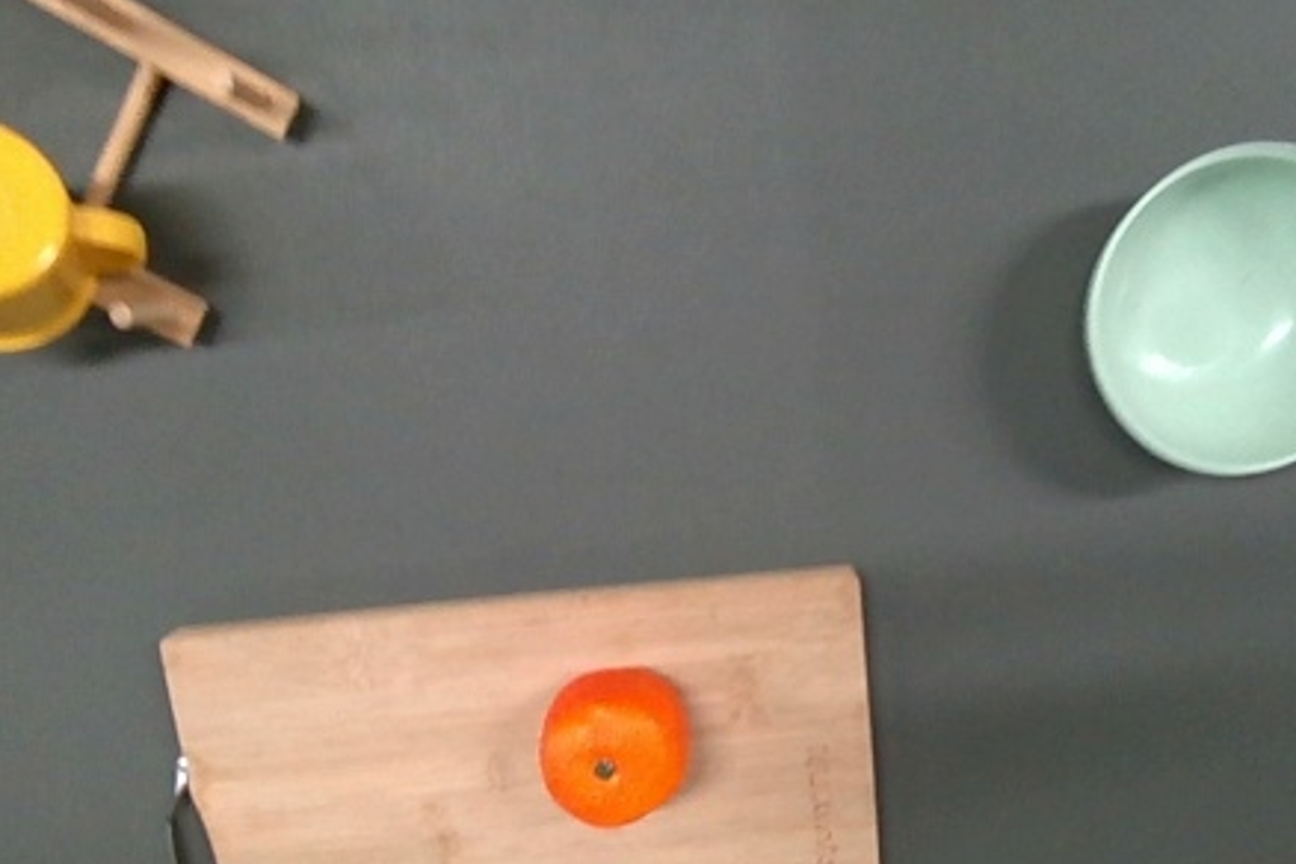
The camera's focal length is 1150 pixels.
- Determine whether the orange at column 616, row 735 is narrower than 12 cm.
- Yes
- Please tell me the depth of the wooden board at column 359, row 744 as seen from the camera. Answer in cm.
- 55.4 cm
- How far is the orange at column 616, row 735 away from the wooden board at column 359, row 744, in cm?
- 14.4 cm
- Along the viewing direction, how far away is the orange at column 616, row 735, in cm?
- 49.6 cm
